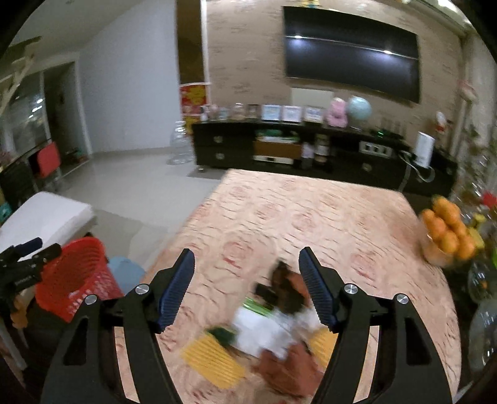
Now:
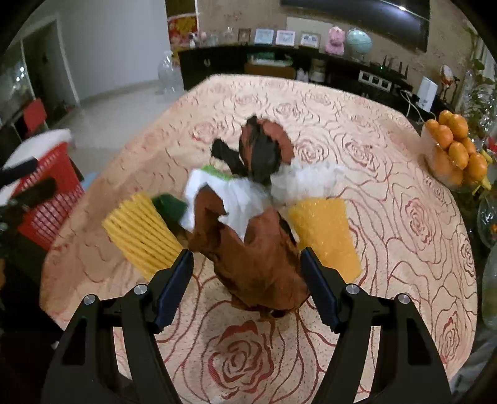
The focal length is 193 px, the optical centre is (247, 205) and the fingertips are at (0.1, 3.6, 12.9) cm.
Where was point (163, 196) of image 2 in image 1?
[218, 329]
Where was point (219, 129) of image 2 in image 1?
[247, 251]
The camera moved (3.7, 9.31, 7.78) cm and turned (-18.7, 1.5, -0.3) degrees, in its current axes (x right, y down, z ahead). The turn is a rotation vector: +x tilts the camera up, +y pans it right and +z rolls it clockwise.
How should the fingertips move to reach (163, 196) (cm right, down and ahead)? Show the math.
Match in image 1: (218, 329)
Lens distortion: too large to triangulate
Estimated depth ≈ 16.8 cm
Right of the camera ≈ -7.8 cm
Down from the camera ≈ -0.8 cm
From the fingertips = (right, down, depth) - fingertips = (-7.8, -0.8, 16.8) - (0.1, 3.6, 12.9) = (-7.9, -4.4, 3.9) cm
If I closed now, would that point be between the fingertips? no
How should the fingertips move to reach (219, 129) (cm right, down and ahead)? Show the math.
Match in image 1: (247, 251)
Lens distortion: too large to triangulate
Estimated depth ≈ 30.3 cm
Right of the camera ≈ -4.6 cm
Down from the camera ≈ -12.7 cm
From the fingertips = (right, down, depth) - fingertips = (-4.6, -12.7, 30.3) - (0.1, 3.6, 12.9) = (-4.7, -16.3, 17.4) cm
If I closed now, would that point be between the fingertips? no
